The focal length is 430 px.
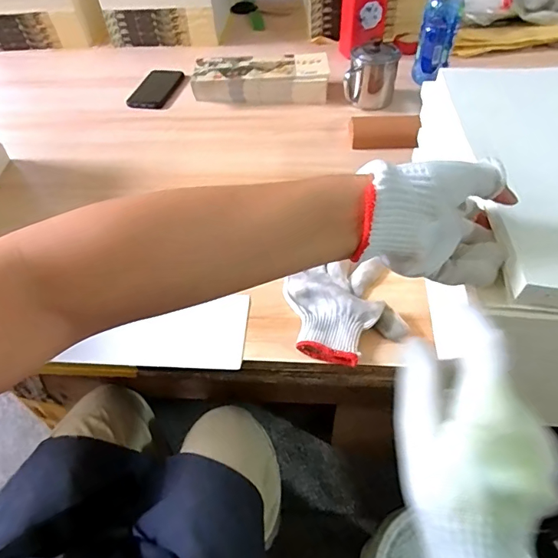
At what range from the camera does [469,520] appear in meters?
0.225

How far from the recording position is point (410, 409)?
0.856 ft

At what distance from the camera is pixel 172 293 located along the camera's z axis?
0.266 meters

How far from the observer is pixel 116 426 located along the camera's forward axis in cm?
61.2

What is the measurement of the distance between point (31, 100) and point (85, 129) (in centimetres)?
18.5

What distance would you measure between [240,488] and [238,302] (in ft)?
0.750

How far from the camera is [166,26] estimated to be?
1.002 metres

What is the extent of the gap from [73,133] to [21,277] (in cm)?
68.0

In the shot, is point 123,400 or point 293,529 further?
point 293,529

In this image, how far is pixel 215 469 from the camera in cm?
54.3

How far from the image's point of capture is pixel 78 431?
1.917ft

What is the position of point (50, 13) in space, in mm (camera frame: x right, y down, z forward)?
(-516, -601, 980)

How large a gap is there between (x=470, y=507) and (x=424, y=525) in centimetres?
3.0

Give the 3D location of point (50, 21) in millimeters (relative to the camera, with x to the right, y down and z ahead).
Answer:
(-524, -591, 996)

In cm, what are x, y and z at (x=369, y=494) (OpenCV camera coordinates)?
(23.1, 55.4, 111.3)

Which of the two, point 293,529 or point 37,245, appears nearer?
point 37,245

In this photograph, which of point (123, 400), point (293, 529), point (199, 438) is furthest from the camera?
point (293, 529)

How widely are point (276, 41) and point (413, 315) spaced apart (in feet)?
2.685

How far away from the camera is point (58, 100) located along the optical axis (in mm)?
883

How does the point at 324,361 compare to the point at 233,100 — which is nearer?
the point at 324,361

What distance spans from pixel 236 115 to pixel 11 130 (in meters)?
0.428

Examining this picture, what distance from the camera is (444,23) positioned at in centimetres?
78.5

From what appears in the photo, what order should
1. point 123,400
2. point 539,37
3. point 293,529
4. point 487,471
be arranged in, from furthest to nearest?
point 293,529 > point 539,37 > point 123,400 > point 487,471
